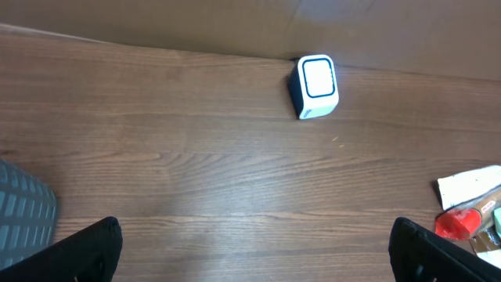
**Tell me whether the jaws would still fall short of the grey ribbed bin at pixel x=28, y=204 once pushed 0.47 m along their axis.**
No

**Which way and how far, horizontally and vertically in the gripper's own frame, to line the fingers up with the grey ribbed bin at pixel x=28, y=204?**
The gripper should go 0.304 m to the left and 0.154 m down.

